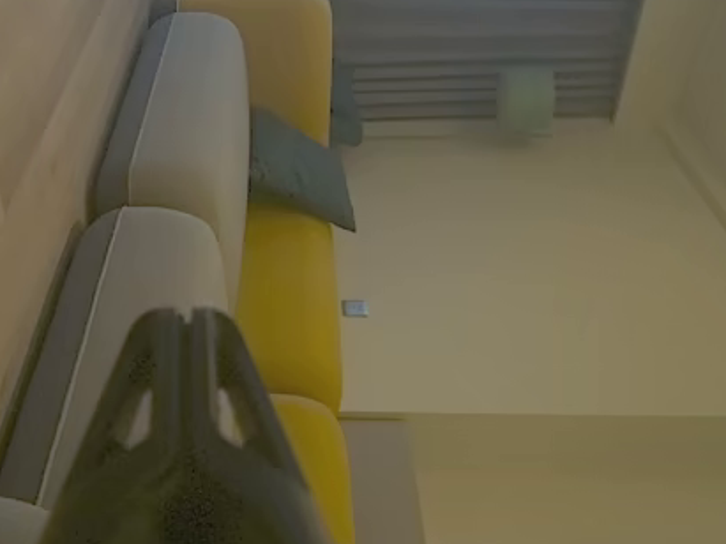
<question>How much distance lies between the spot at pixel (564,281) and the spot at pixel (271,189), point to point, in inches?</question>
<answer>About 46.6 in</answer>
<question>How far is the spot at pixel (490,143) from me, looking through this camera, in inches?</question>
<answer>About 164.7 in</answer>
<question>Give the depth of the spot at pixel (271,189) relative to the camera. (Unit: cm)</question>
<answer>About 295.1 cm</answer>
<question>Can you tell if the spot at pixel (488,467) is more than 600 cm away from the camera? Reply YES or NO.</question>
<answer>NO</answer>
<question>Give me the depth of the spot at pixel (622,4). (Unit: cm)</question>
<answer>About 402.9 cm</answer>
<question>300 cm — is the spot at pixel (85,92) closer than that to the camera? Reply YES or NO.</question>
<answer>YES</answer>
